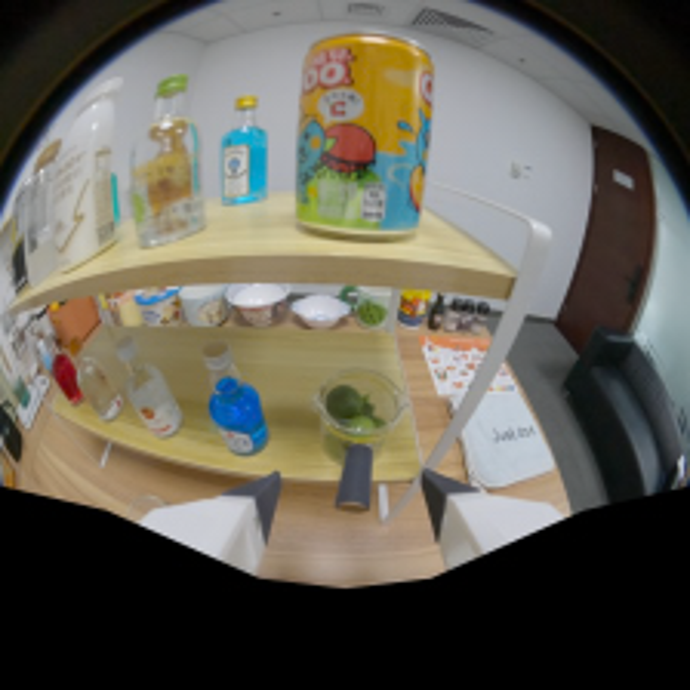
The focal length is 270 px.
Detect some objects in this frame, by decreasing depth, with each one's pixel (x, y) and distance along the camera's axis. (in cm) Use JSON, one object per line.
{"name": "white bowl", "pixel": [321, 312], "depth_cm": 64.0}
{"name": "clear glass bottle", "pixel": [451, 318], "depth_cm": 61.7}
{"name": "clear glass bottle", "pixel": [466, 312], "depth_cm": 60.8}
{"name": "clear glass bottle", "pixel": [482, 312], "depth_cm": 60.7}
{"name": "white bowl", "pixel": [257, 303], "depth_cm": 57.2}
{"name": "green lime", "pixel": [343, 401], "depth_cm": 17.6}
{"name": "glass pot with handle", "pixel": [358, 408], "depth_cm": 17.3}
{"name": "clear glass bottle", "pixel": [235, 408], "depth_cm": 16.7}
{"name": "clear glass bottle", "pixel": [149, 392], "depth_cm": 16.7}
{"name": "green lime", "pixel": [365, 423], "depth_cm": 16.6}
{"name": "clear glass bottle", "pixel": [244, 146], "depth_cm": 14.0}
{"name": "wooden two-tier shelf", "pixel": [263, 241], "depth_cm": 9.2}

